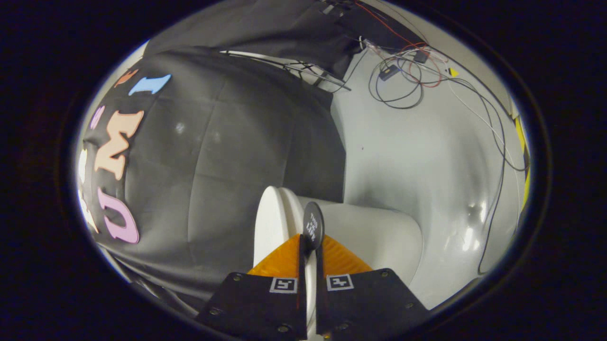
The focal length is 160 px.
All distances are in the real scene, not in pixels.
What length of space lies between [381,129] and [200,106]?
727mm

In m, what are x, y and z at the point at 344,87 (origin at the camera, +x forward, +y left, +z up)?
(0.721, -0.210, 0.574)

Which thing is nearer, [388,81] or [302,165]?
[388,81]

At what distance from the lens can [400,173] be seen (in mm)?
384

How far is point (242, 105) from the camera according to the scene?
0.562 metres

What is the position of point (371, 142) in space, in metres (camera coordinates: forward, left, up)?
(0.523, -0.232, 0.145)

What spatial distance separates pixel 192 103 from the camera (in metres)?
0.455

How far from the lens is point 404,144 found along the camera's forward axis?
378 millimetres

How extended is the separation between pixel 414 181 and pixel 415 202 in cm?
6.3

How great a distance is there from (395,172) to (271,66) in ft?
3.093

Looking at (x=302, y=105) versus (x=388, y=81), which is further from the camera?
(x=302, y=105)

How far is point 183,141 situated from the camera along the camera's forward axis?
1.498 ft

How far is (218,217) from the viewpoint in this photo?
0.533 meters

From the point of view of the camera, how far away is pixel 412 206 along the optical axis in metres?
0.323

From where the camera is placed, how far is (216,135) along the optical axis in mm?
524

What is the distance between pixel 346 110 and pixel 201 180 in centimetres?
76.6

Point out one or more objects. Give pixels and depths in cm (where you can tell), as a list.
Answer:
- small dark box [389,71]: 39.4 cm
- white toilet lid [268,223]
- white toilet bowl [379,236]
- pale glossy floor [427,156]: 30.3 cm
- black cloth wall [213,151]: 52.1 cm

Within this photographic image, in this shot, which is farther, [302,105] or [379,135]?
[302,105]
